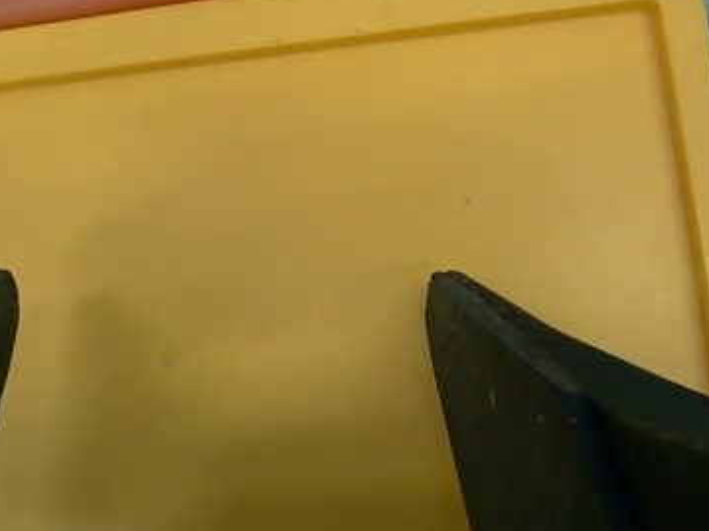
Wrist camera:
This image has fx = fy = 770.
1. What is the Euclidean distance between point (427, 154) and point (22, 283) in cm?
approximately 9.5 centimetres
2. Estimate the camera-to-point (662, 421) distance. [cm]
approximately 8.1 centimetres
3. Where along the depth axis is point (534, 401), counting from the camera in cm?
approximately 10.2 centimetres
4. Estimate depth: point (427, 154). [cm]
approximately 16.3 centimetres
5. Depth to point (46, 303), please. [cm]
approximately 16.9 centimetres
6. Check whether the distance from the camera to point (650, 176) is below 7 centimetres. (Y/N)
N
